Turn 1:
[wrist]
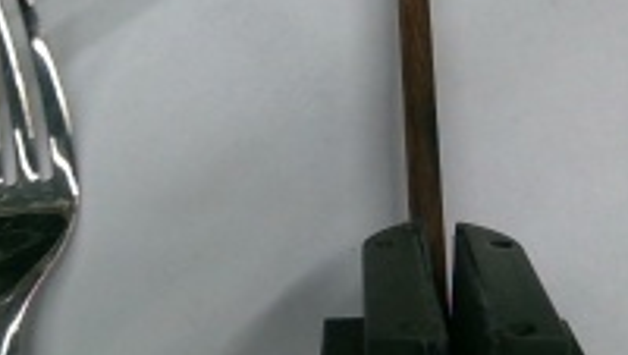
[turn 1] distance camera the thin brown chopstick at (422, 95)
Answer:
0.132 m
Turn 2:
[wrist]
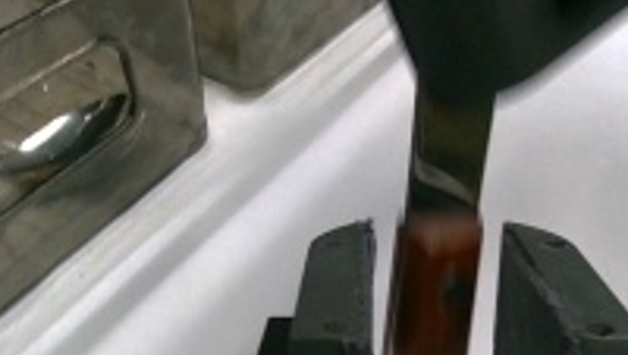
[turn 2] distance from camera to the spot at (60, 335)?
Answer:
0.197 m
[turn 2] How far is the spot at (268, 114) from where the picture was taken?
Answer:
0.270 m
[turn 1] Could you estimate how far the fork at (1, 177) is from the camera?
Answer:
0.131 m
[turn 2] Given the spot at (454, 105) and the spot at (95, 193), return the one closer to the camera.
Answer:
the spot at (454, 105)
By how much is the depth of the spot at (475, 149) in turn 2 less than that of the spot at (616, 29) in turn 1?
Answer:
0.034 m
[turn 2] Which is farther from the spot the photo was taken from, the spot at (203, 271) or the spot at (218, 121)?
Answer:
the spot at (218, 121)
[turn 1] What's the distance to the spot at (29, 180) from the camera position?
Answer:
0.131 m
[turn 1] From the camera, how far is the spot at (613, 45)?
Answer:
0.141 m
